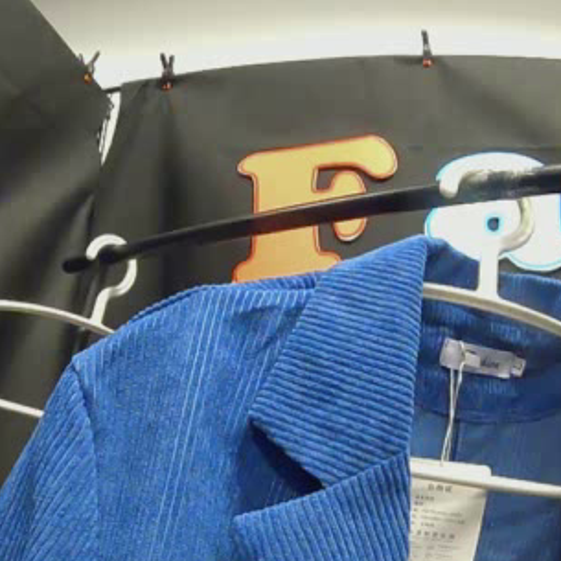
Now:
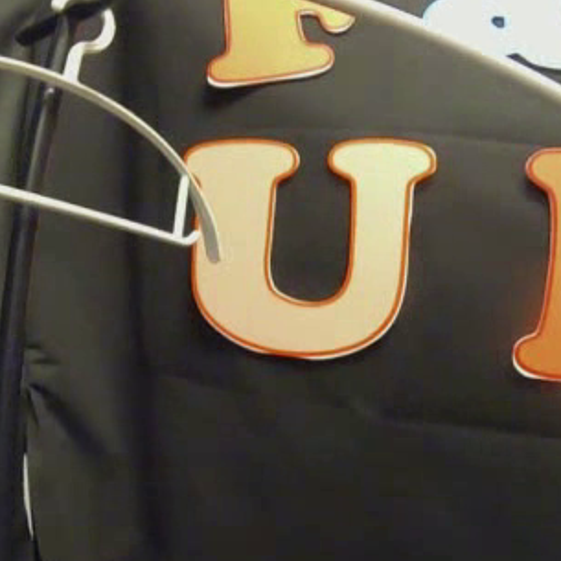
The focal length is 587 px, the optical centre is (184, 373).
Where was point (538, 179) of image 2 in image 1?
hidden
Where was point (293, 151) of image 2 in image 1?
hidden
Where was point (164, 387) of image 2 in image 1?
hidden
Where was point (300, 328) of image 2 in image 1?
hidden
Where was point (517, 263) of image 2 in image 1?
hidden
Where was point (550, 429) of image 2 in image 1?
out of view
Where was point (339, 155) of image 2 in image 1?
hidden
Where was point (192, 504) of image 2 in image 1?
out of view
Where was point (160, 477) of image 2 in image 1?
out of view
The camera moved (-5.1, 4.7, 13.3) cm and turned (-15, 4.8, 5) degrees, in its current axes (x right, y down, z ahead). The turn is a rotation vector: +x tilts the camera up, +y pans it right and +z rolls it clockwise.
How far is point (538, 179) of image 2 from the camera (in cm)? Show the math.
Same point in image 1: hidden, so can't triangulate
Estimated depth ≈ 52.8 cm
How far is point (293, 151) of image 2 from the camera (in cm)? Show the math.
Same point in image 1: hidden, so can't triangulate
Estimated depth ≈ 64.4 cm
